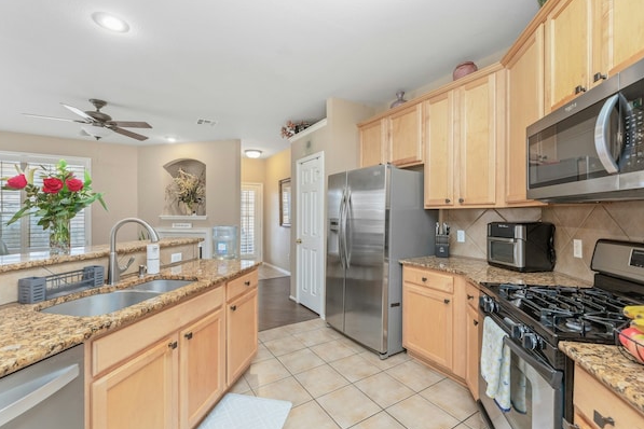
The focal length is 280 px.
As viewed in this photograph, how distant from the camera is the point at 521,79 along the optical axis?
1881 mm

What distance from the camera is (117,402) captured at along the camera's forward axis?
1.06m

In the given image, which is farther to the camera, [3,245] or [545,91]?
[3,245]

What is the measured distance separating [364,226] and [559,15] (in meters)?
1.87

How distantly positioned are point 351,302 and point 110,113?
4070mm

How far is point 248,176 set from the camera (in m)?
6.85

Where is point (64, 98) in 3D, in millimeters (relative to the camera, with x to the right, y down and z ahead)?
(-3089, -1386, 3301)

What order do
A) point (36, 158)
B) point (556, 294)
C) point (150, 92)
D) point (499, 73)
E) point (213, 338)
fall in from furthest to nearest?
point (36, 158)
point (150, 92)
point (499, 73)
point (213, 338)
point (556, 294)

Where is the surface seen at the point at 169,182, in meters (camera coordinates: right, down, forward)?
(-3.05, -0.63, 5.54)

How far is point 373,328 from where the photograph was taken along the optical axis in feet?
8.40

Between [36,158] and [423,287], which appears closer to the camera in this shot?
[423,287]

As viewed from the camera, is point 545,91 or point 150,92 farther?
point 150,92

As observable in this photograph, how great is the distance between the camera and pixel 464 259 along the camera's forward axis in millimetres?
2588

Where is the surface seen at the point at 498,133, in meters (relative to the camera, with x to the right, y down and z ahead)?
(1.32, -0.61, 2.11)

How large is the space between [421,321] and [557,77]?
74.4 inches

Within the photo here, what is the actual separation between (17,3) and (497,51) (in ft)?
11.9

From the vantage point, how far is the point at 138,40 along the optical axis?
2.24m

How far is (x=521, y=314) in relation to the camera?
1.25 meters

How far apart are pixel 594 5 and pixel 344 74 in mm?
1909

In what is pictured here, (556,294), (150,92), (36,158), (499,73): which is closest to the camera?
(556,294)

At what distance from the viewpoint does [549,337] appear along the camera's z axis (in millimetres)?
1043

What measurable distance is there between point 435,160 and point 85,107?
431cm

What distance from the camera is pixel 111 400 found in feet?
3.39
